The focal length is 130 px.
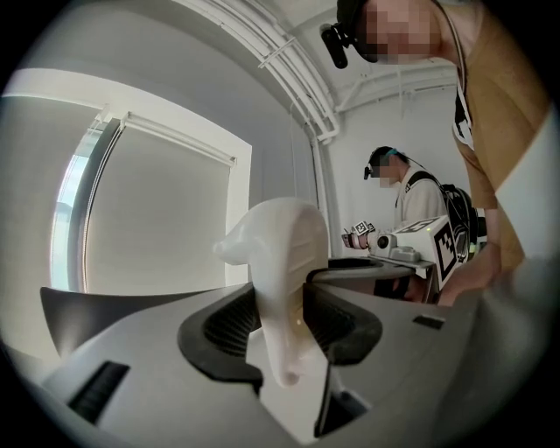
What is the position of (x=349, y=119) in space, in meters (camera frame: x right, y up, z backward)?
(1.345, 1.998, -1.966)

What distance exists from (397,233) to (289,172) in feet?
3.624

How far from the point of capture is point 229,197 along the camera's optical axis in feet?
2.622

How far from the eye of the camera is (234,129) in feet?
2.175

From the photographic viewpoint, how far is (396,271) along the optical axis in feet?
0.279

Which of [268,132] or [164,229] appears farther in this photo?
[268,132]

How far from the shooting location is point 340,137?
6.690 ft

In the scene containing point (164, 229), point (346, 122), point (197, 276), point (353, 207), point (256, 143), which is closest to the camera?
point (164, 229)

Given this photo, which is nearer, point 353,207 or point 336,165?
point 353,207

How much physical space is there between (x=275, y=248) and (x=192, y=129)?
85.9cm

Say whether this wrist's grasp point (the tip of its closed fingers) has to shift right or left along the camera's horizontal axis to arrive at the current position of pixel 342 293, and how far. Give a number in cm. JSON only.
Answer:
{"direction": "right", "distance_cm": 2.9}

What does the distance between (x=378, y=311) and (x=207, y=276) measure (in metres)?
0.769

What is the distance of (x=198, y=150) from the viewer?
25.78 inches

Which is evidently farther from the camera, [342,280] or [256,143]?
[256,143]

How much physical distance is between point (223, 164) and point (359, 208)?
5.915 ft

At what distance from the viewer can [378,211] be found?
1572 mm

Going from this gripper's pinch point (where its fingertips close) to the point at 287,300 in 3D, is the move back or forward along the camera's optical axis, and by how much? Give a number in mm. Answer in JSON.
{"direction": "back", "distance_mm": 31}

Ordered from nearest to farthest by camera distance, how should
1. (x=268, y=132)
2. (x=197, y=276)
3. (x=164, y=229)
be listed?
(x=164, y=229) < (x=197, y=276) < (x=268, y=132)

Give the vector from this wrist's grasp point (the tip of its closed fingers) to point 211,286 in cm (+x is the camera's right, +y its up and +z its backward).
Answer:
(-38.1, -29.5, -52.7)

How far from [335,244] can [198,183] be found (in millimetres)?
1603

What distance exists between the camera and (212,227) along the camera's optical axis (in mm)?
699

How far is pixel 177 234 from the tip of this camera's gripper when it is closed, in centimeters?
66.0

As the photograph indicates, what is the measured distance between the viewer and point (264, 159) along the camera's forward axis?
88.5cm

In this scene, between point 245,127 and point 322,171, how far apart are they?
1.234 meters

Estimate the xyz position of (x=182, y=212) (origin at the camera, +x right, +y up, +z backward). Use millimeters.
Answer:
(-487, 56, -575)

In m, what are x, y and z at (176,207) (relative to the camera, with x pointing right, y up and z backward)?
(-0.507, 0.076, -0.551)

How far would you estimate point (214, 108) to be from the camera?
1.851 ft
